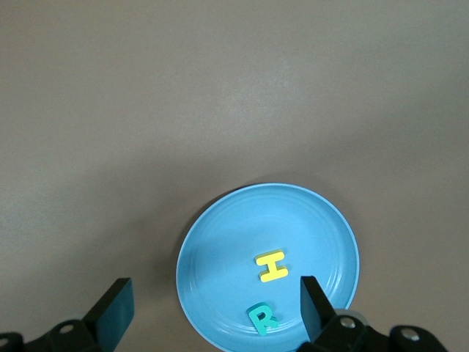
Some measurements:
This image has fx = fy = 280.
Distance from the claw tips to the blue plate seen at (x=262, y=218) is estimated at fifteen centimetres.
